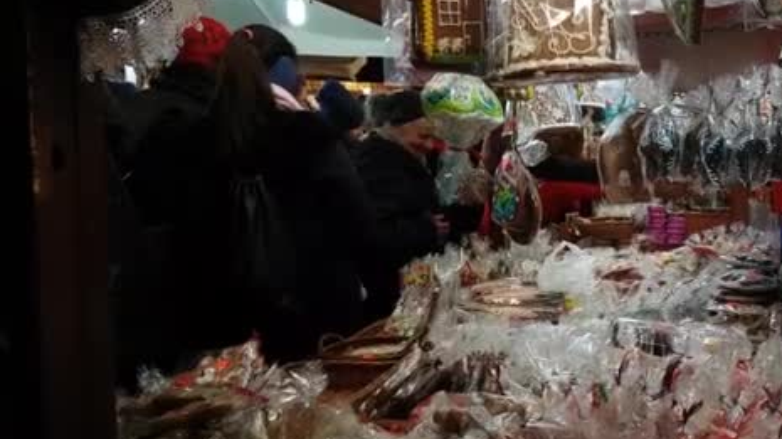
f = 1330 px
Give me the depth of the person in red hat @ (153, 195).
Around 3.91 meters
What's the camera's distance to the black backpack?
Around 3.91 meters
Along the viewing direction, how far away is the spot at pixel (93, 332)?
Around 2.85 meters
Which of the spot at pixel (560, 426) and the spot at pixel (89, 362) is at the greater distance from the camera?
The spot at pixel (560, 426)
